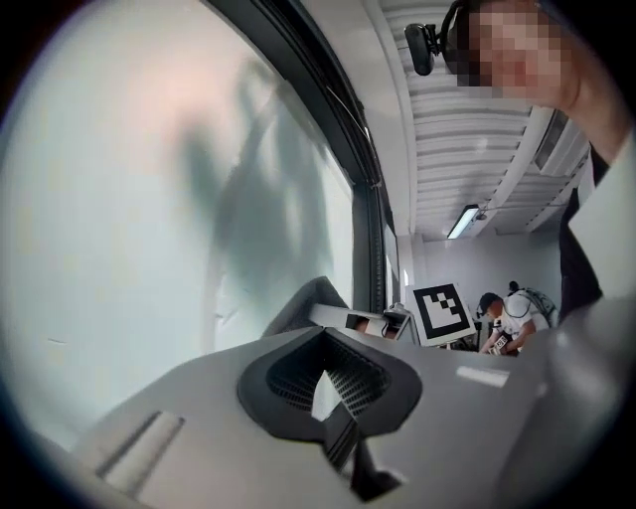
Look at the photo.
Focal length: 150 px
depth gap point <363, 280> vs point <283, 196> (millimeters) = 228
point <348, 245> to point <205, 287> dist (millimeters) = 395
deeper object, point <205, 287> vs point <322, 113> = point <322, 113>
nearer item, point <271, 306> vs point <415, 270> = point <271, 306>
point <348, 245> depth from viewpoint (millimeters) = 456
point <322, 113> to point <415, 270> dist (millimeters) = 3370
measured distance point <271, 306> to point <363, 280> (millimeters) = 328
